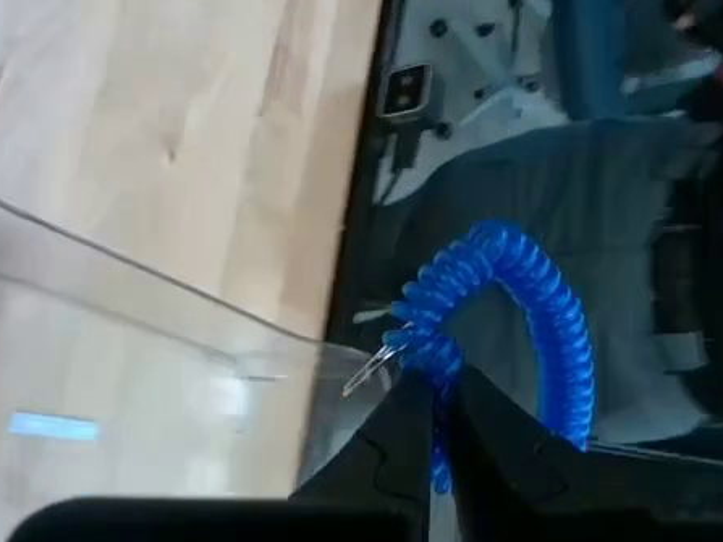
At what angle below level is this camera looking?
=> Approximately 41 degrees
